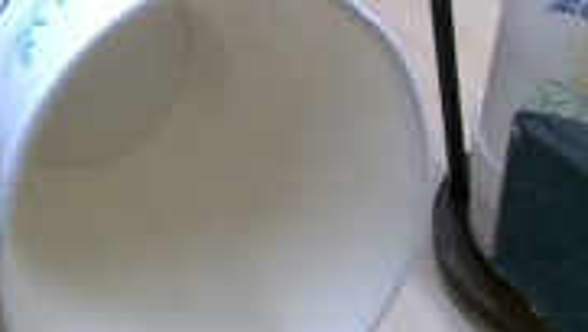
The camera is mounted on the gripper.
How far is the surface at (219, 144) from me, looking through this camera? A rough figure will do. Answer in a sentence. In camera coordinates, the surface at (219, 144) has a depth of 15 centimeters.
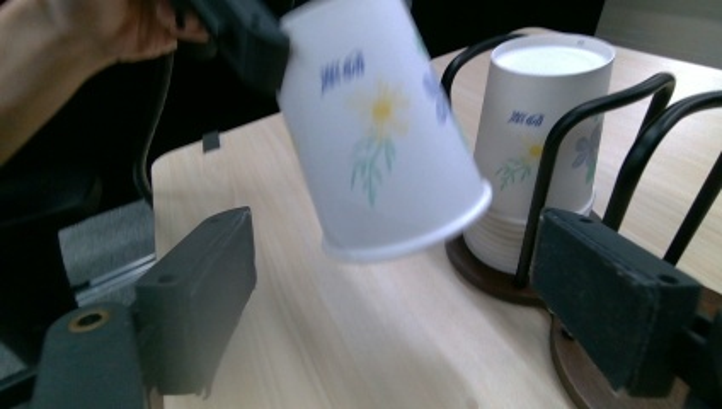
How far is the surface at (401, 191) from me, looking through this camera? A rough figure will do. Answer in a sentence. In camera coordinates, the surface at (401, 191) has a depth of 12 centimeters.
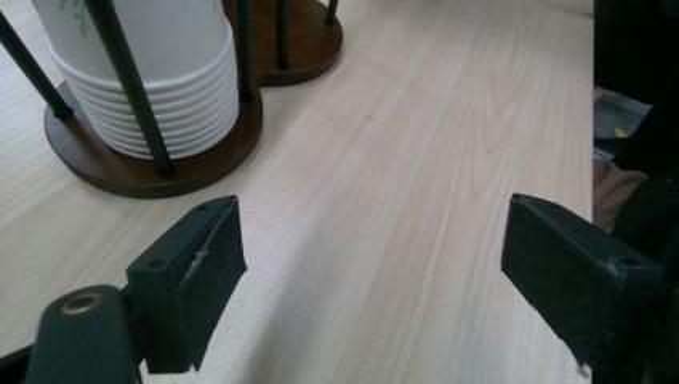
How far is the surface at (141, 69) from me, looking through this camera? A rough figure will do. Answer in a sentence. In camera coordinates, the surface at (141, 69) has a depth of 13 centimeters.
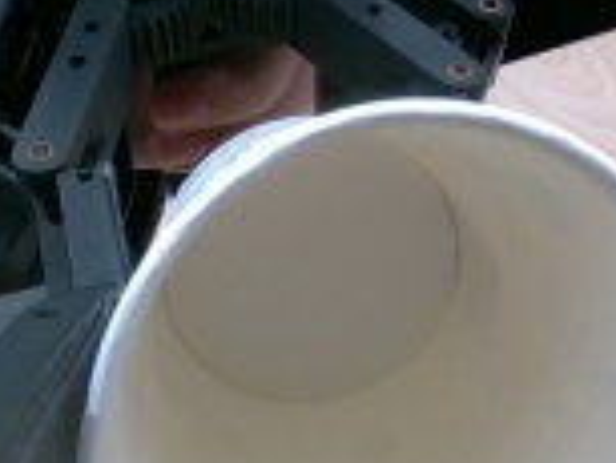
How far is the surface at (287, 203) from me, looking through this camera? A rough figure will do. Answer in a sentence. In camera coordinates, the surface at (287, 203) has a depth of 14 centimeters.
